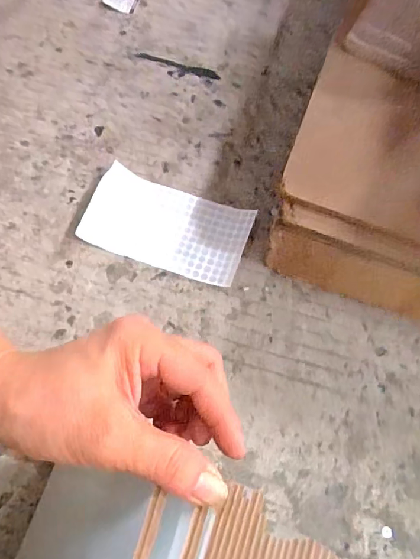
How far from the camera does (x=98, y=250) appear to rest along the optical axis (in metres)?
0.577

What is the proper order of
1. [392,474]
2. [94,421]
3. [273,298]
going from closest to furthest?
[94,421] < [392,474] < [273,298]

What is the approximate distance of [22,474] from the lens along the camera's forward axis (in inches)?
18.29

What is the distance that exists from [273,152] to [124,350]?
0.545 meters

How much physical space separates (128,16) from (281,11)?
0.973 ft

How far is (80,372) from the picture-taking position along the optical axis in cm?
18.8

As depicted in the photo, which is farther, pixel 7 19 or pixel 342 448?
pixel 7 19

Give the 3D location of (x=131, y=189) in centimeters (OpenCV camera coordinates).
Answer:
(-11.2, -12.8, 61.3)

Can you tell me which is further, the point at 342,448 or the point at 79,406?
the point at 342,448

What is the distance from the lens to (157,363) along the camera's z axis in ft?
0.656

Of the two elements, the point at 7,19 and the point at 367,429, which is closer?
the point at 367,429

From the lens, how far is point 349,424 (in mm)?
501

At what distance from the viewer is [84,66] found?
744mm

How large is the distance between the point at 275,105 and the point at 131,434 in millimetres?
657

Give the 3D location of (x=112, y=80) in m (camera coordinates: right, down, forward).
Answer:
(-0.166, -0.340, 0.729)

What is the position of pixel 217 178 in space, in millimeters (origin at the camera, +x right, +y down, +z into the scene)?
(11, -151, 639)

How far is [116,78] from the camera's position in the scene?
2.393 ft

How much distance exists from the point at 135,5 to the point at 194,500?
87.9 centimetres

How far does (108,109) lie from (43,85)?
0.412ft

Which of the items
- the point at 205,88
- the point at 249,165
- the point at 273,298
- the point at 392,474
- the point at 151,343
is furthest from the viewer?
the point at 205,88

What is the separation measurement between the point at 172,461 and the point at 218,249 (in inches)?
16.68

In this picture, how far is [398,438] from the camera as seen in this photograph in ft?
1.643

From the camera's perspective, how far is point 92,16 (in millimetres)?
794
